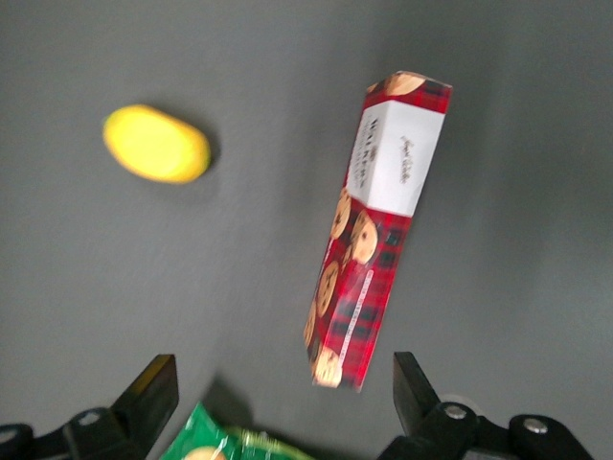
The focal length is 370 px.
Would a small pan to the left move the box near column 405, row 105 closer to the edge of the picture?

yes

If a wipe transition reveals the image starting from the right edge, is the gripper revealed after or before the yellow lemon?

before

